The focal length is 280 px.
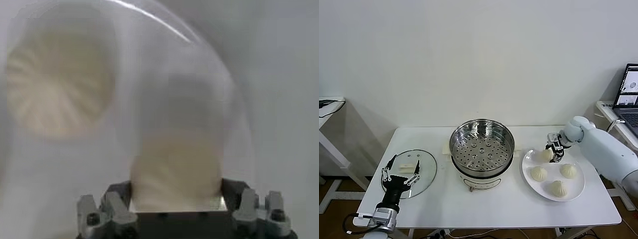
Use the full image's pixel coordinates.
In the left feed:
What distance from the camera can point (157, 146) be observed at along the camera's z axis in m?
0.233

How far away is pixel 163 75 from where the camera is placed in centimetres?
25.1

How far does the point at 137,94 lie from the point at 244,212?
13.6cm

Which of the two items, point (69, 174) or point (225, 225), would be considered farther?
point (69, 174)

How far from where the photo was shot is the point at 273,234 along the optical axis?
14.9 centimetres

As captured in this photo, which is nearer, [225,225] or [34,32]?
[225,225]

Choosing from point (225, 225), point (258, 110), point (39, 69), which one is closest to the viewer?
point (225, 225)

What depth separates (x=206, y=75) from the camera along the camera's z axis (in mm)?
250

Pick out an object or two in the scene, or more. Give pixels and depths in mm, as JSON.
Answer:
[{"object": "bun", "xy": [177, 174], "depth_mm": 226}]

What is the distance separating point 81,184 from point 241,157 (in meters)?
0.146

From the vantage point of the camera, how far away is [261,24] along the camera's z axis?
28.0 centimetres

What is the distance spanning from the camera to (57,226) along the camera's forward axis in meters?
0.243

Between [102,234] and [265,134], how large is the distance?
19.9 centimetres

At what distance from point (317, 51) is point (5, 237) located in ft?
1.127

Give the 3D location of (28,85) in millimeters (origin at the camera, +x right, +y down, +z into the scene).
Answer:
(-97, -25, 214)

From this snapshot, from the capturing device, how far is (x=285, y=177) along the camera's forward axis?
29.2 centimetres

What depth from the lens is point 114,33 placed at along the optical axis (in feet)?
0.782

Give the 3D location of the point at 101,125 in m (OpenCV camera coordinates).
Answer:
(-0.050, 0.005, 0.247)
